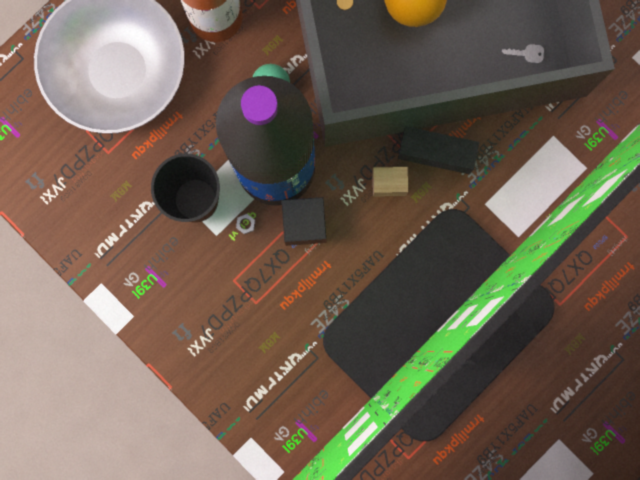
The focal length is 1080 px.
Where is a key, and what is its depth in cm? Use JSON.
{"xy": [528, 53], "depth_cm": 121.3}
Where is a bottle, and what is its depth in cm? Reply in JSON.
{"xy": [268, 138], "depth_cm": 93.5}
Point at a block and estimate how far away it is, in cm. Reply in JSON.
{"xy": [438, 150], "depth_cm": 117.5}
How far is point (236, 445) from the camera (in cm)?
117.7
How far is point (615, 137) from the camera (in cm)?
121.0
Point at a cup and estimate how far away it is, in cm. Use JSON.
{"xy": [186, 188], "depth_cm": 120.2}
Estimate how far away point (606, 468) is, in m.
1.172
